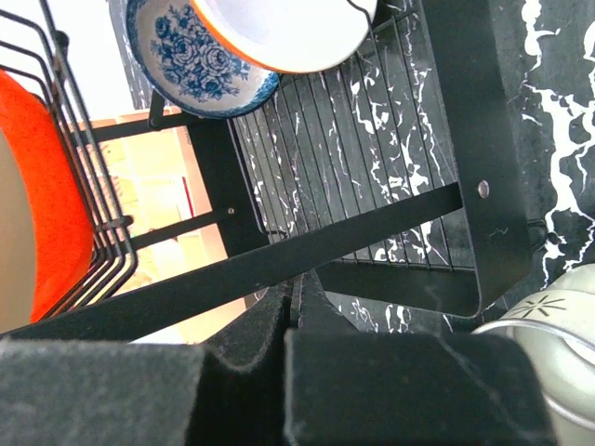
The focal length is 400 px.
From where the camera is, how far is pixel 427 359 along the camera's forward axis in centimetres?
3.2

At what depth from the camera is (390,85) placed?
0.887 feet

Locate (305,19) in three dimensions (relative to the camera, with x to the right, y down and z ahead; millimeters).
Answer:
(5, -115, 228)

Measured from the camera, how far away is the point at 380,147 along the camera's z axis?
0.964 feet

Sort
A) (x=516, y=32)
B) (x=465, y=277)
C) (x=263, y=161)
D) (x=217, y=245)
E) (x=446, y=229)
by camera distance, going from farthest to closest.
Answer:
(x=217, y=245) → (x=263, y=161) → (x=446, y=229) → (x=465, y=277) → (x=516, y=32)

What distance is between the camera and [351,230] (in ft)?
0.507

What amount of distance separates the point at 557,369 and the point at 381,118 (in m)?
0.190

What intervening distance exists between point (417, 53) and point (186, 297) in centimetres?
20.7

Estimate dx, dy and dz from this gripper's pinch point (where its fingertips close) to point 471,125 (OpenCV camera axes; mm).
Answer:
(84, -65, 39)

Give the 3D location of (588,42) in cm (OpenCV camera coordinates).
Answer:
(13.1, -8.2, 17.4)

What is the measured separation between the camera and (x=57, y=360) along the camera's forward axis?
33 mm

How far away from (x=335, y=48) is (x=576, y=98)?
128mm

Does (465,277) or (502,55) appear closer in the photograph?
(502,55)

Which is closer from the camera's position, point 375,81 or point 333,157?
point 375,81

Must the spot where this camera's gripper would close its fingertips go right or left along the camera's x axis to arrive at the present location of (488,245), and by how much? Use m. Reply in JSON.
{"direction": "right", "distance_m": 0.095}

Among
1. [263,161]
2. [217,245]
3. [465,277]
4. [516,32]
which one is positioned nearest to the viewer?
[516,32]

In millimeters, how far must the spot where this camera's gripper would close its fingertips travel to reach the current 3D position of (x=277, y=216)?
296

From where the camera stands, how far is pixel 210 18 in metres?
0.216

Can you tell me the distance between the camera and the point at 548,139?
0.656 ft

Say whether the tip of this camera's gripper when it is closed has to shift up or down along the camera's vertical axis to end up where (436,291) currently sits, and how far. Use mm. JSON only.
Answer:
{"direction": "down", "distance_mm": 23}

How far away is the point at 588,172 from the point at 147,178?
49.0 centimetres

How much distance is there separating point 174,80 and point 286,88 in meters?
0.097

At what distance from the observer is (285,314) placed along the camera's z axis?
0.096 meters

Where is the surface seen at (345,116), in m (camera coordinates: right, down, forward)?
(0.038, -0.083, 0.313)

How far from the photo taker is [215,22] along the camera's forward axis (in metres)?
0.217

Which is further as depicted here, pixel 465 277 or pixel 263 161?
pixel 263 161
